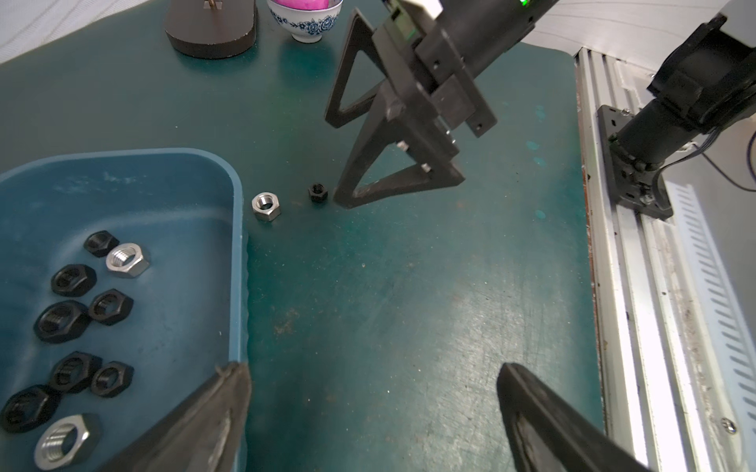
The dark nut at x=75, y=371 is located 21.1 centimetres from the end effector's fingertips.
Right now, the silver nut at x=127, y=261 is 22.9 centimetres from the gripper tips.
Depth-wise, along the approach, the black nut at x=61, y=323 lies in front of the fingers by 7.1 centimetres.
Viewed through the wrist-mounted camera, the shallow blue-grey plastic storage box at x=163, y=197 is displaced vertically from the gripper's boresight by 0.9 centimetres up.
